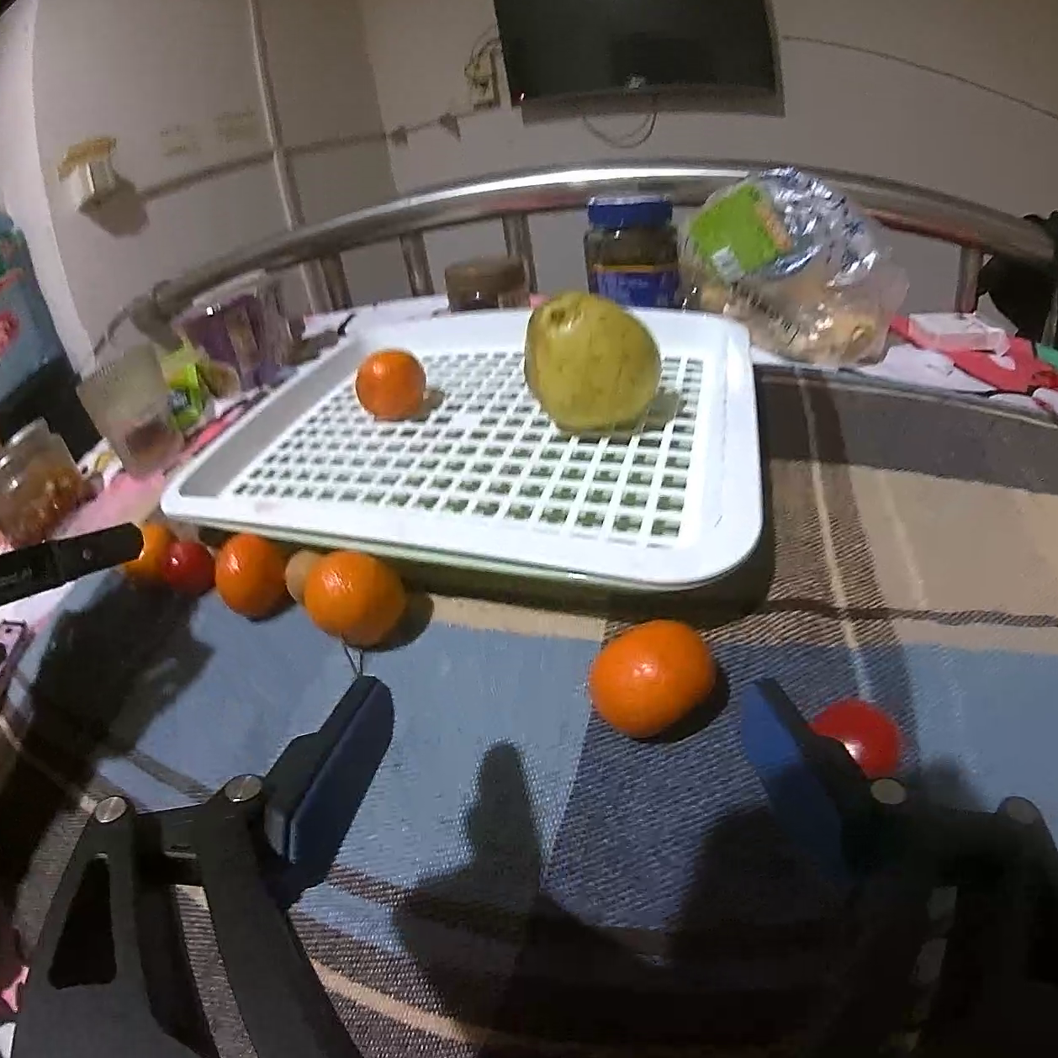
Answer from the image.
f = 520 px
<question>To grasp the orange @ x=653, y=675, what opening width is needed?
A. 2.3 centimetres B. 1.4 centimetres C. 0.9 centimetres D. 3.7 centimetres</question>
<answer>D</answer>
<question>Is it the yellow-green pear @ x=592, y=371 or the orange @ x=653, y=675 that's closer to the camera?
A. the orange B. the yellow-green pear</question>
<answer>A</answer>
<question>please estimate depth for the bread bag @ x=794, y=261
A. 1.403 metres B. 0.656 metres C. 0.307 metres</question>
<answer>C</answer>
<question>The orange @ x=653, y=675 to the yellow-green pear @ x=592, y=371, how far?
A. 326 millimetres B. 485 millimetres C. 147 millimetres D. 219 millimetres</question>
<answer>C</answer>
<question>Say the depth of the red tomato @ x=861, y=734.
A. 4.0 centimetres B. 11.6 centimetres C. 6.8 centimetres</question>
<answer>B</answer>
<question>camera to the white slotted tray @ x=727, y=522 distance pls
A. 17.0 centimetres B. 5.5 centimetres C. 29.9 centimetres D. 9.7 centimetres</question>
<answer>A</answer>
